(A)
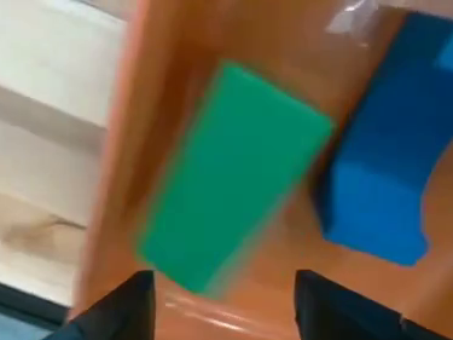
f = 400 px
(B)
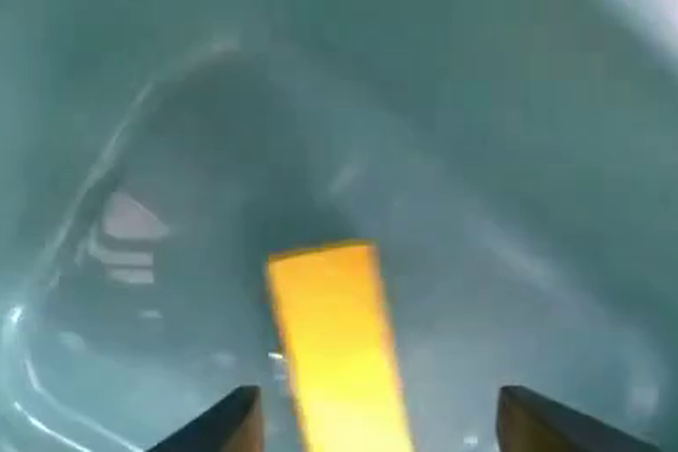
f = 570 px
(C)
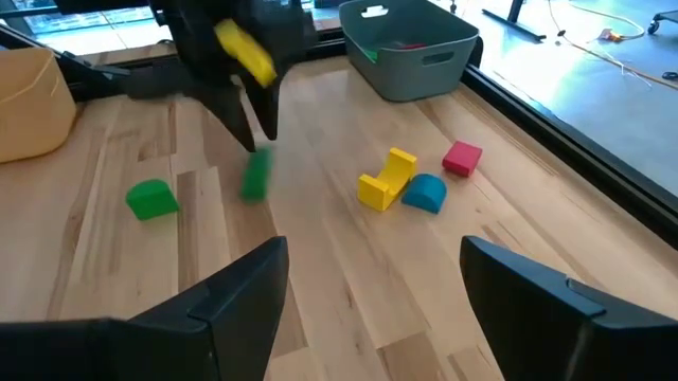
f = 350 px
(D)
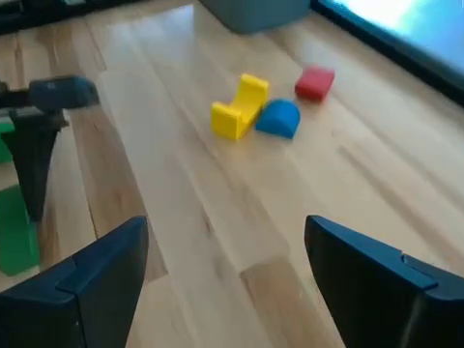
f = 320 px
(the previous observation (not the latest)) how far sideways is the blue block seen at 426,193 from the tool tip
64 millimeters to the right

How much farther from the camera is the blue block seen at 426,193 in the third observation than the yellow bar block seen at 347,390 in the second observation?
184 millimeters

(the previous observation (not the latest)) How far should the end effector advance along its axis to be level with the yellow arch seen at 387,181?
232 millimeters

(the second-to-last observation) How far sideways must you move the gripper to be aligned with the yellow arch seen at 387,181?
30 millimeters to the right

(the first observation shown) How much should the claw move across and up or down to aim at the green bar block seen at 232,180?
0 millimeters to the right, 27 millimeters up

